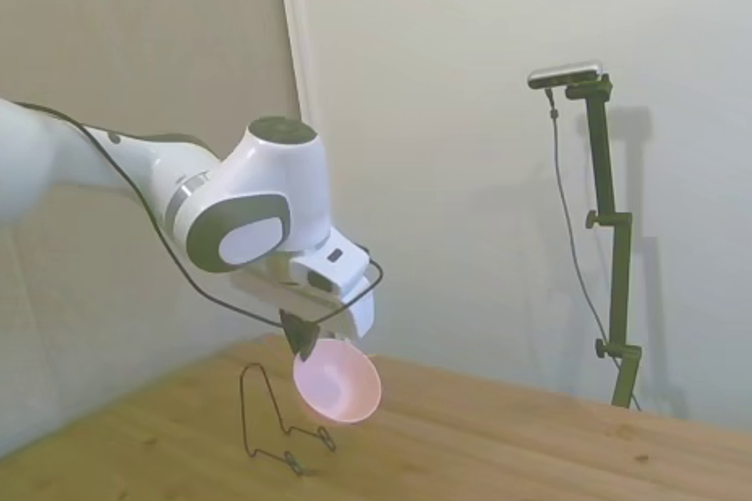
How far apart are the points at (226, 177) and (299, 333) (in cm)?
27.6
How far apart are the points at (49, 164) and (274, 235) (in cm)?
21.7
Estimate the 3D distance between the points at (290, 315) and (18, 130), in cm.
41.6
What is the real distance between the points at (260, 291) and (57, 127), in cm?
32.4
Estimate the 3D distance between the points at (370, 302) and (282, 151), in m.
0.218
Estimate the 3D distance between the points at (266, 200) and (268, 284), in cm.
18.7
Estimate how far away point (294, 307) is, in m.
0.782
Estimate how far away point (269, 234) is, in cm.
63.0
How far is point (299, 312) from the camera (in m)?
0.782
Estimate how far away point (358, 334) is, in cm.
74.6
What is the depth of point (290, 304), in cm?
78.1
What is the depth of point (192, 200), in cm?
60.7
